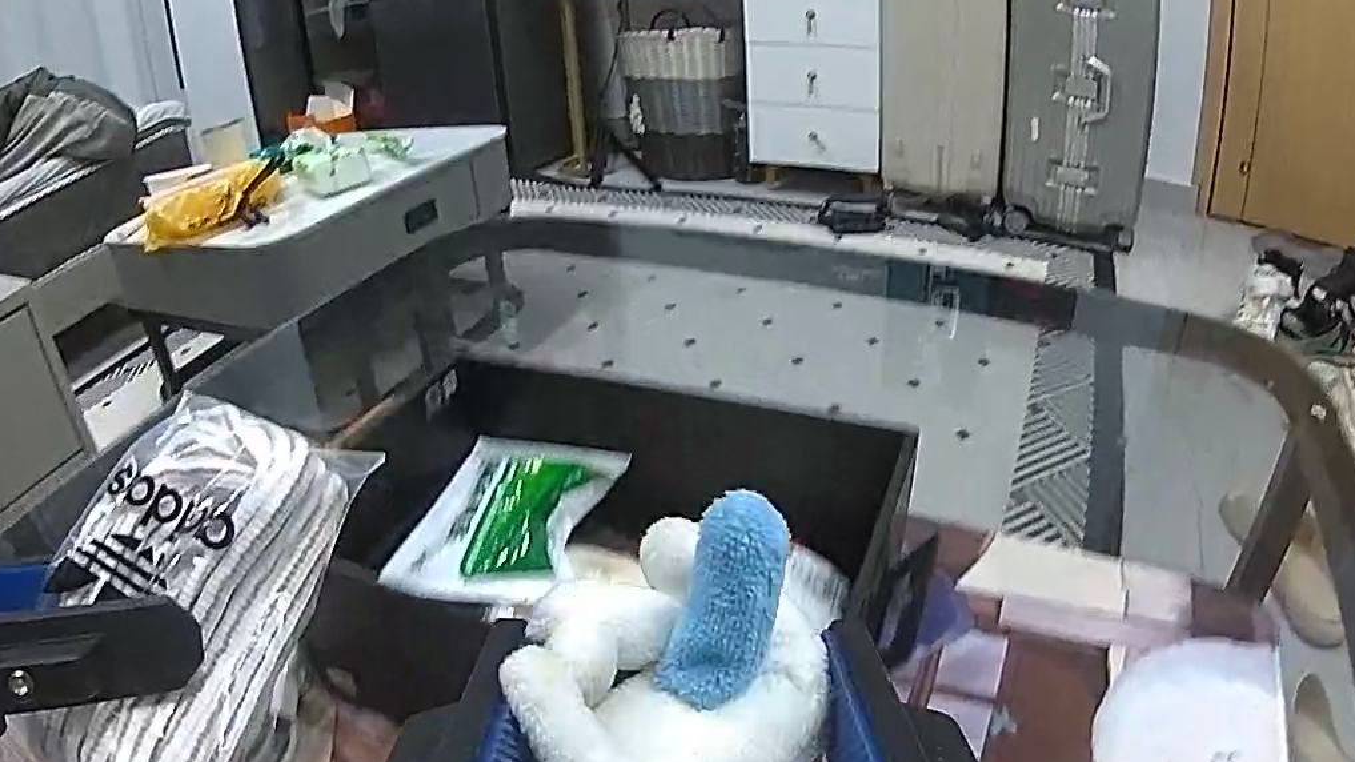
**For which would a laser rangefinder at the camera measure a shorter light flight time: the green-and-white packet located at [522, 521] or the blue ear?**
the blue ear

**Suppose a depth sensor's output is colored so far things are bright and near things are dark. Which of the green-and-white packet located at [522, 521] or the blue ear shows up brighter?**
the green-and-white packet

